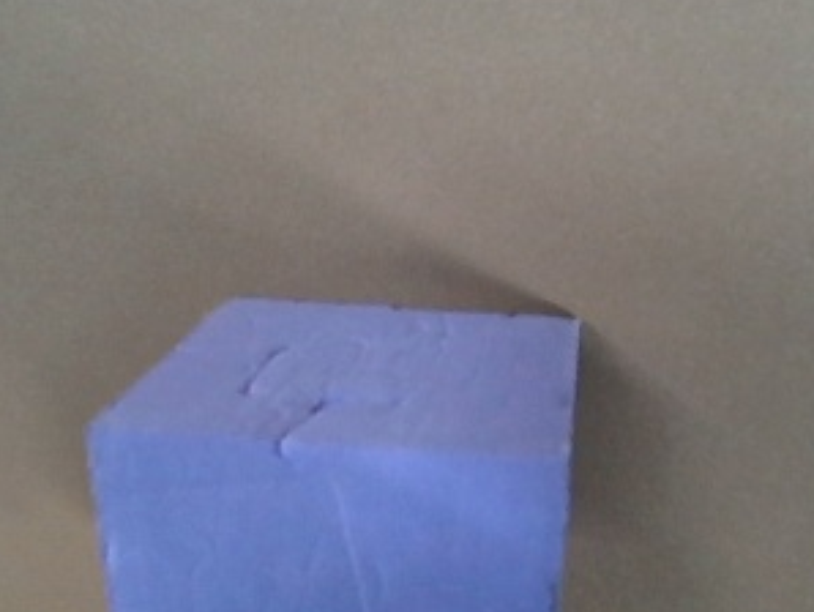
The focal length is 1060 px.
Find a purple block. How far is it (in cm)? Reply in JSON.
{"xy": [337, 479], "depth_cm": 13.2}
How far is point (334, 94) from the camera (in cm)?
17.6
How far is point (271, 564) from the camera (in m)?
0.138
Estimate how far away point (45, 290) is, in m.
0.198
